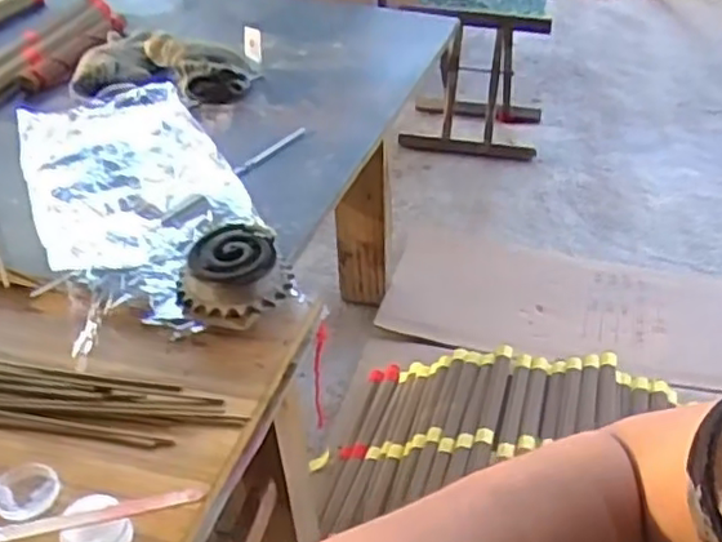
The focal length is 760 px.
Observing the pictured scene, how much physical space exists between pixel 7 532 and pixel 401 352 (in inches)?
30.06

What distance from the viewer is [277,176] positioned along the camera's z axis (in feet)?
2.421

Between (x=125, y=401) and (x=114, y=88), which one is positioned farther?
(x=114, y=88)

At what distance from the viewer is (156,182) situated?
720 millimetres

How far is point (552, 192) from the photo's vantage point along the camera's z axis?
1522 millimetres

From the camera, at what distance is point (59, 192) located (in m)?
0.697

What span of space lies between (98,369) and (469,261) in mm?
877

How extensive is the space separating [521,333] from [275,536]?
23.42 inches

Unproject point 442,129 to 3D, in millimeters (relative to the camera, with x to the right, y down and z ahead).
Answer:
(181, -306, 1665)

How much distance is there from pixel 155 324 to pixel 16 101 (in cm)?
41.7

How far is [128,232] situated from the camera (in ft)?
2.153

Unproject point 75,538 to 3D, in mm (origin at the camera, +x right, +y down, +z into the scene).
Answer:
(-161, 152, 439)

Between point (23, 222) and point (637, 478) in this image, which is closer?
point (637, 478)

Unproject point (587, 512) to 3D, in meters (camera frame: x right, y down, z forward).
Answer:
(0.084, 0.090, 0.270)

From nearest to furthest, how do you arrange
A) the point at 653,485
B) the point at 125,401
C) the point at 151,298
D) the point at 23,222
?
1. the point at 653,485
2. the point at 125,401
3. the point at 151,298
4. the point at 23,222

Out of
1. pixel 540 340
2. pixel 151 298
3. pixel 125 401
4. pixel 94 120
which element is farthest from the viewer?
pixel 540 340

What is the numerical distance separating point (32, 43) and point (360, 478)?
649 millimetres

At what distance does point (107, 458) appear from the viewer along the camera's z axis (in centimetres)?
51.2

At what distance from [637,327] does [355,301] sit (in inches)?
18.31

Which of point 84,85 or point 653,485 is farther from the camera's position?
point 84,85

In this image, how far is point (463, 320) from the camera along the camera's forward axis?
121.1cm

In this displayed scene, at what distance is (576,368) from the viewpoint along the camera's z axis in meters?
0.934

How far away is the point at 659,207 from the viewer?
1.487 metres
